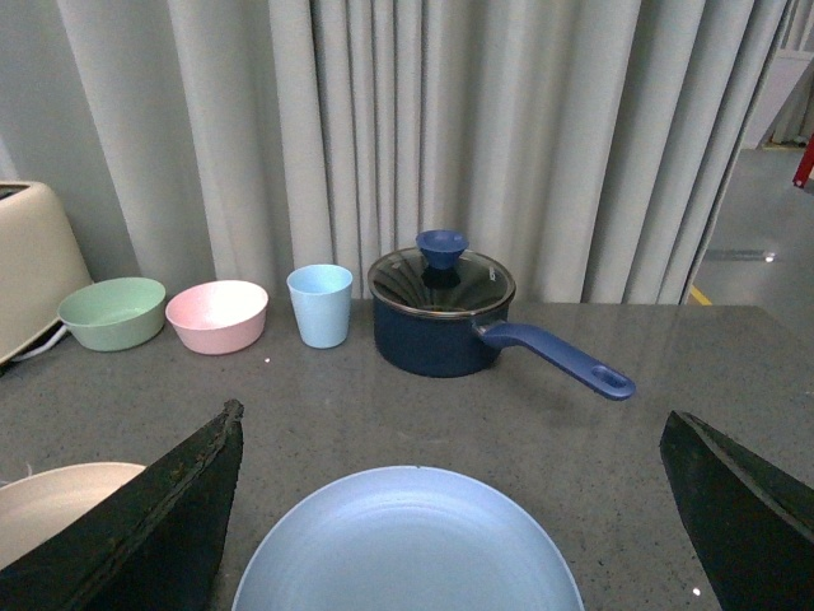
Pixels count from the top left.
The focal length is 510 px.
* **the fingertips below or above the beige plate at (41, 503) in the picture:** Above.
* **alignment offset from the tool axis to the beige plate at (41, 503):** Left: 11.5in, down: 10.0in.
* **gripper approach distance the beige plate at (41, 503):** 7.3in.
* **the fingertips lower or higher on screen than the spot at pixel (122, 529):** Higher.
